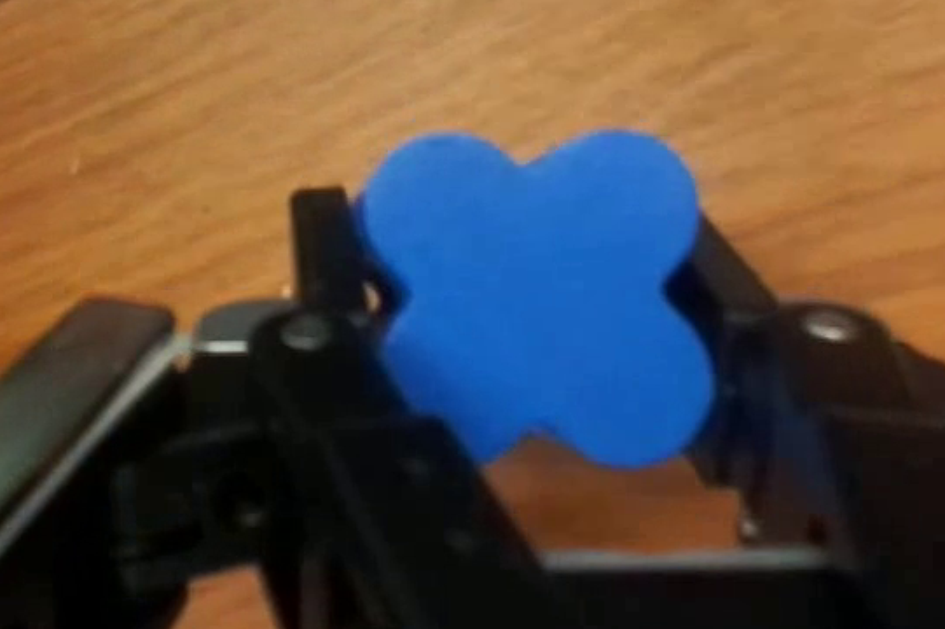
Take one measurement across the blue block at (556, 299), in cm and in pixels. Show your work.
Actual span ≈ 3.0 cm
Edges: (392, 312), (667, 291)
Apparent span = sqrt((667 - 392)^2 + (312 - 291)^2) = 276 px
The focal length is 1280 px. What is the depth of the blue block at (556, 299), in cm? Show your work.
Distance from the camera = focal length * actual span / apparent span = 1280 * 3.0 / 276 = 13.9 cm
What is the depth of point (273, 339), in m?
0.125
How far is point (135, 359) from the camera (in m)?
0.118
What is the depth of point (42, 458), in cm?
10.5
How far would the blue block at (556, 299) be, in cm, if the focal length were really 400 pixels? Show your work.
Distance from the camera = focal length * actual span / apparent span = 400 * 3.0 / 276 = 4.3 cm
